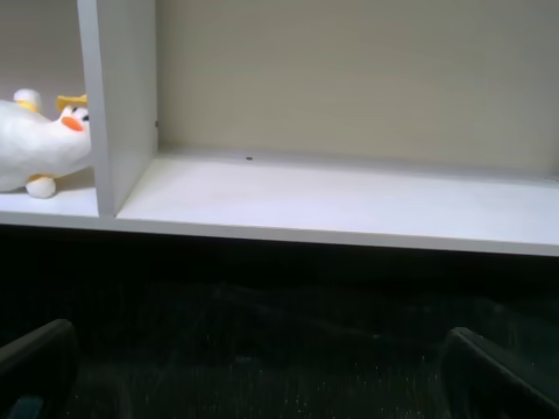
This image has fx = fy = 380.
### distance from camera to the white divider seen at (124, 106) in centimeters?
31

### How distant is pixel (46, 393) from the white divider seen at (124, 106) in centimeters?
27

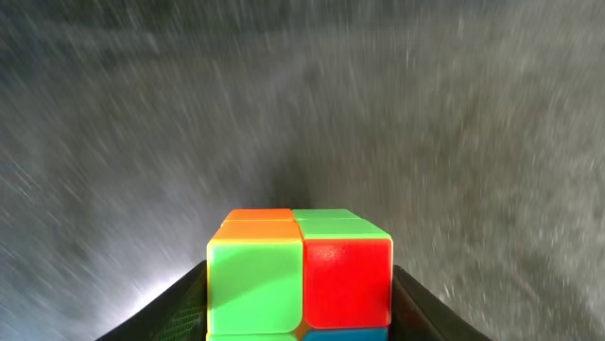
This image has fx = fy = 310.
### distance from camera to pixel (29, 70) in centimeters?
17

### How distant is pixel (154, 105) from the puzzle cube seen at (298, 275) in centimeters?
15

